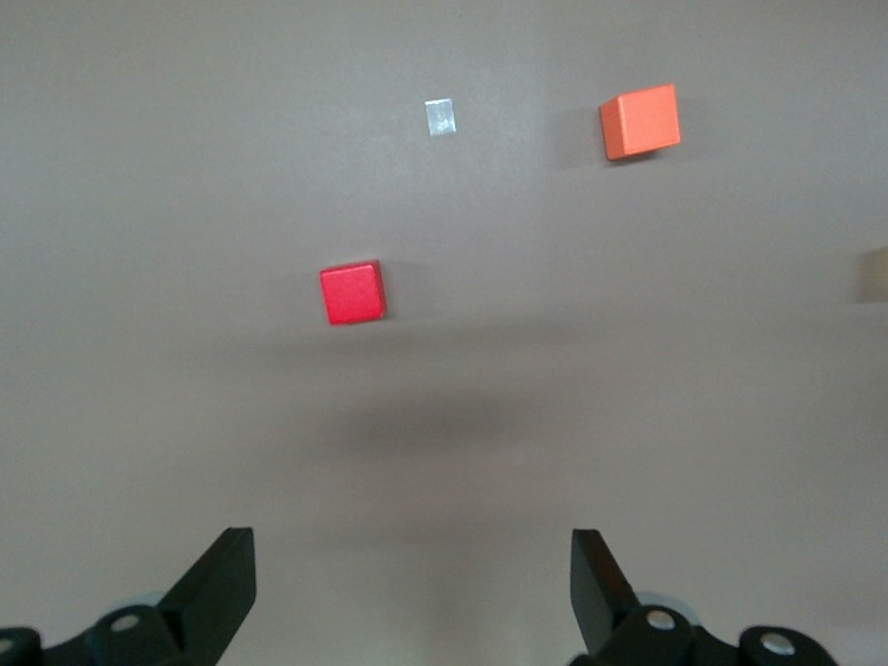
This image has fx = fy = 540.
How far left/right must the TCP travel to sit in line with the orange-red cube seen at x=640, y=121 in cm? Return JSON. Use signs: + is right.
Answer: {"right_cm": 17.1}
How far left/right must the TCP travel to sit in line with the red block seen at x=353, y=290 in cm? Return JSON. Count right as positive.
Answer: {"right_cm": -7.4}
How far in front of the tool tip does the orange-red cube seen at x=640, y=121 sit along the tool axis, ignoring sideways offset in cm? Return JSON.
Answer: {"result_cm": 30.5}
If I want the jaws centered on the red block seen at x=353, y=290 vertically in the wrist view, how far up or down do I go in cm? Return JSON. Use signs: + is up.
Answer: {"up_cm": 7.7}
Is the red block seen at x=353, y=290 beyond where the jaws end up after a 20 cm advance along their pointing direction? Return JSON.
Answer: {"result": true}
